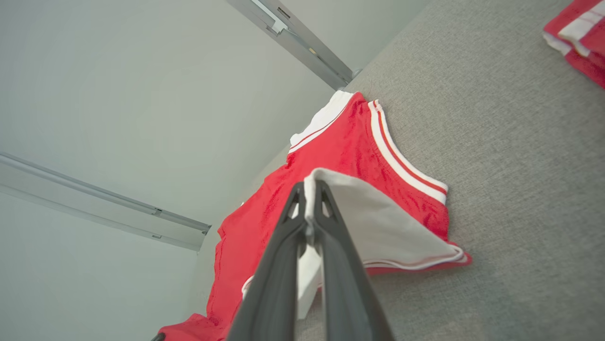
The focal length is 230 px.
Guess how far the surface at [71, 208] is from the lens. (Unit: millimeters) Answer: 869 mm
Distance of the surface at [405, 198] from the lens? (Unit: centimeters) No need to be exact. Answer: 20 cm
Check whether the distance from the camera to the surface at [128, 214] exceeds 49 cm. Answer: Yes
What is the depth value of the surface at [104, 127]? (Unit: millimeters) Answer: 772 mm
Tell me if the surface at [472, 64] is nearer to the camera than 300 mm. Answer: Yes
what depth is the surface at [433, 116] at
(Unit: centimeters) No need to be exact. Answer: 22 cm
